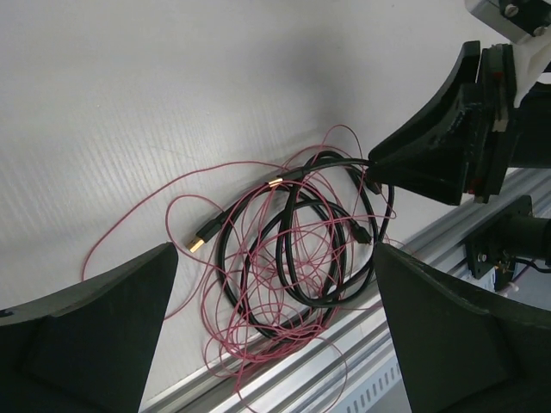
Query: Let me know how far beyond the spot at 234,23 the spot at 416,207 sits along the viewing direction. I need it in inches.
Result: 5.9
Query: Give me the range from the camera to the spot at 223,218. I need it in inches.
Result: 10.5
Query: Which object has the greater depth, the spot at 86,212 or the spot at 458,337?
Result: spot at 86,212
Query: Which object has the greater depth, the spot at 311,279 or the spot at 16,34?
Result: spot at 311,279
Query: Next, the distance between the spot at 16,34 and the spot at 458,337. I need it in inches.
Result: 10.3
